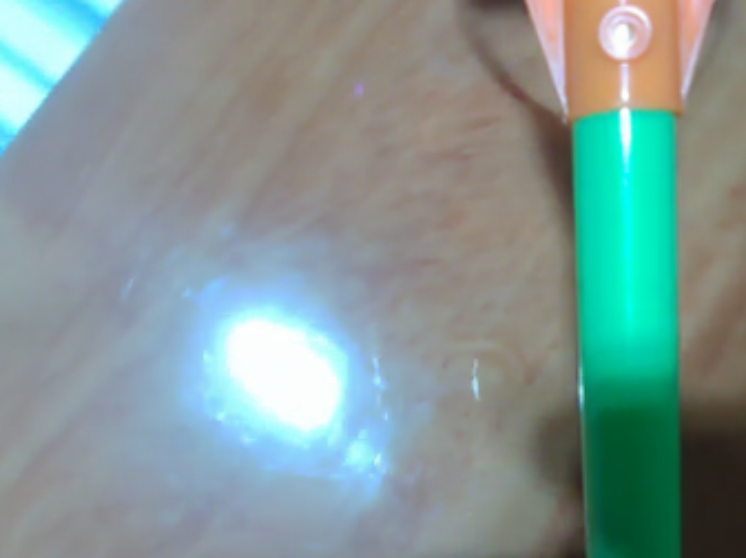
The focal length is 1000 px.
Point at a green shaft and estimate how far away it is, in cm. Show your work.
Position in the image: (625, 140)
Endpoints: (583, 389), (678, 388)
Size in the image = √((678 − 583)² + (389 − 388)²) = 95 px
Actual size ≈ 1.6 cm
Distance = focal length × actual size / size in the image = 1000 × 1.6 / 95 = 16.8 cm
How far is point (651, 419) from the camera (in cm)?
17.1
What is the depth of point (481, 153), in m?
0.306
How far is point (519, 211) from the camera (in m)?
0.306
